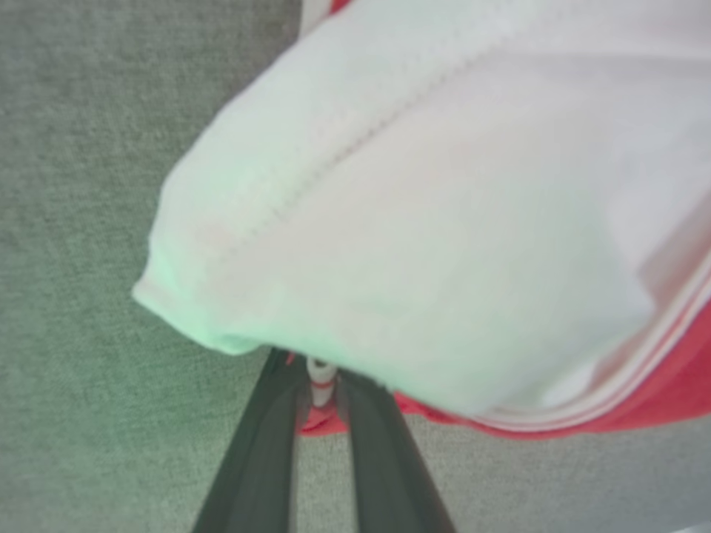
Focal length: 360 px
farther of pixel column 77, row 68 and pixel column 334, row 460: Pixel column 334, row 460
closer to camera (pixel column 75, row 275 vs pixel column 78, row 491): Pixel column 75, row 275
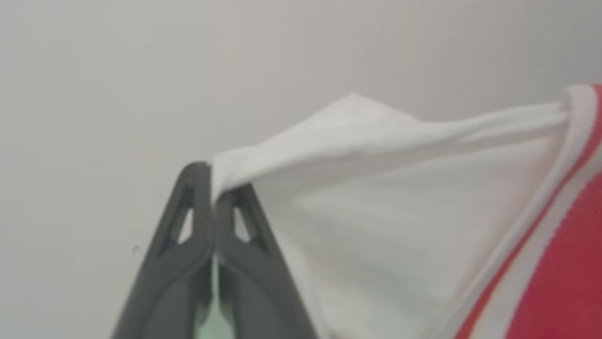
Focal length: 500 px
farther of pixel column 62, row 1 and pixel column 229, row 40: Pixel column 229, row 40
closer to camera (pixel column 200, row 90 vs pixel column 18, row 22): Pixel column 18, row 22
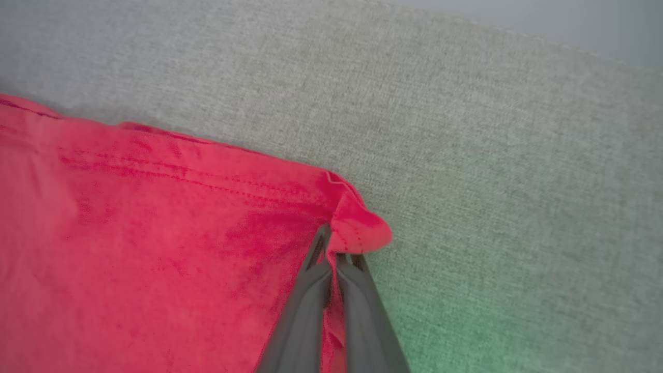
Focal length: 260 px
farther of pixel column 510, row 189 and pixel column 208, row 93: Pixel column 208, row 93
